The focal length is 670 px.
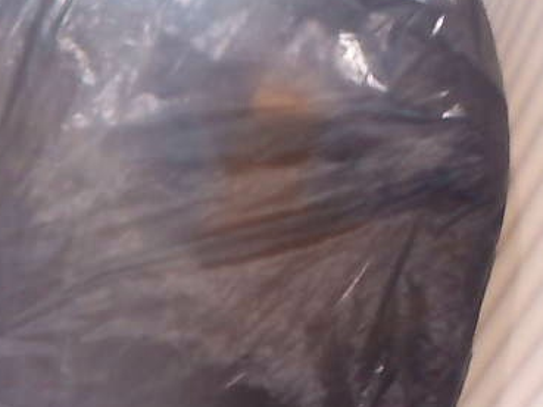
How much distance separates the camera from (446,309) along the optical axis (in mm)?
193

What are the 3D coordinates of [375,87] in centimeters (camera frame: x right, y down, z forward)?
(2.7, -3.0, 17.6)

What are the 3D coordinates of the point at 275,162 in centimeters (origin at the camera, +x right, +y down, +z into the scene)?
(0.1, -1.1, 17.6)

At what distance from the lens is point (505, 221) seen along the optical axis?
0.222 meters

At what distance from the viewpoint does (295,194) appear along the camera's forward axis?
0.178m

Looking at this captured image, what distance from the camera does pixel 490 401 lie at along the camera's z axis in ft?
0.797

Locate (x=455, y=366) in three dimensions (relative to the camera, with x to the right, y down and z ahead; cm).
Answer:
(5.4, 4.8, 19.4)

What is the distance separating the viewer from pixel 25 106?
0.564 ft

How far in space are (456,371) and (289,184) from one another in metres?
0.075

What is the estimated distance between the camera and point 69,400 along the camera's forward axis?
6.94 inches

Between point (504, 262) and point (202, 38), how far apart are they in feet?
0.410

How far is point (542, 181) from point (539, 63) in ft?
0.117

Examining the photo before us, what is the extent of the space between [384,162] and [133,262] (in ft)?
0.236

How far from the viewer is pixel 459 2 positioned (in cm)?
18.0

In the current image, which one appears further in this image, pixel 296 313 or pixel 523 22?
pixel 523 22

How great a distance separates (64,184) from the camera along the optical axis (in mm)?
171

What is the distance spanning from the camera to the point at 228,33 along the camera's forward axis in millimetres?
173

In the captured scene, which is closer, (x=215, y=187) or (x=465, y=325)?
(x=215, y=187)

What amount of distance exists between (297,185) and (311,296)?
3.0 cm

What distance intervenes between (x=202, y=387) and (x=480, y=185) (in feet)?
0.315

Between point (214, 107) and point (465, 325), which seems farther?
point (465, 325)
